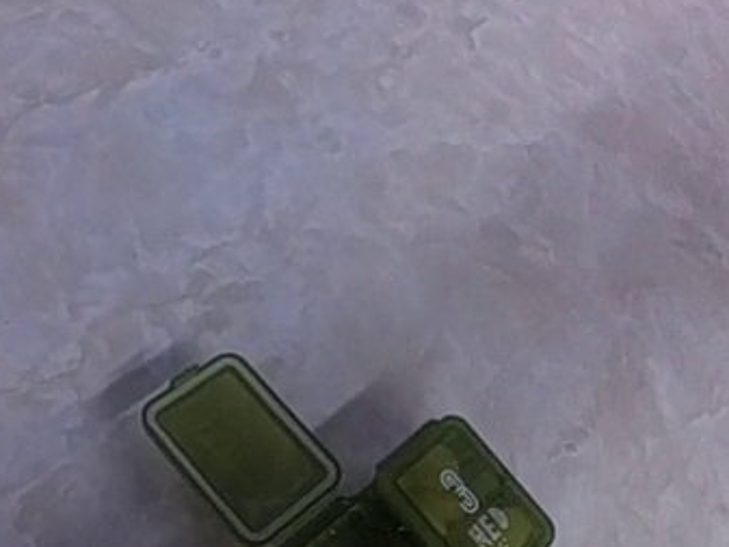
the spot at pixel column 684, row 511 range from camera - 0.214m.
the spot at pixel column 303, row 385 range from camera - 0.195m.
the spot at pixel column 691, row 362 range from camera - 0.248m.
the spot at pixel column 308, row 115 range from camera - 0.246m.
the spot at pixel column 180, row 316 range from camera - 0.193m.
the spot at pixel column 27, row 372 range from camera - 0.171m.
